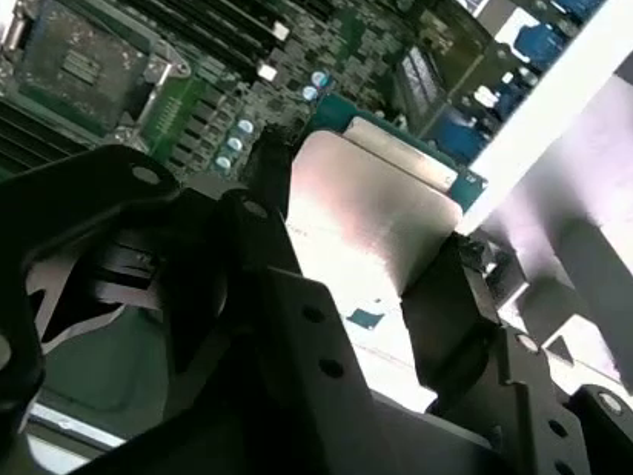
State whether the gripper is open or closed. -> Partly open
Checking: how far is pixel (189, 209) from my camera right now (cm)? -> Somewhere near 11.3 cm.
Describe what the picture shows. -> A black robotic gripper is over a green computer circuit board, with a shiny silver piece between its fingers and blue connectors and a pale metal surface to the right.
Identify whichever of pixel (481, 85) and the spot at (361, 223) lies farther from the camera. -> Pixel (481, 85) sits farther back.
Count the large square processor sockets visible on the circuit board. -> One
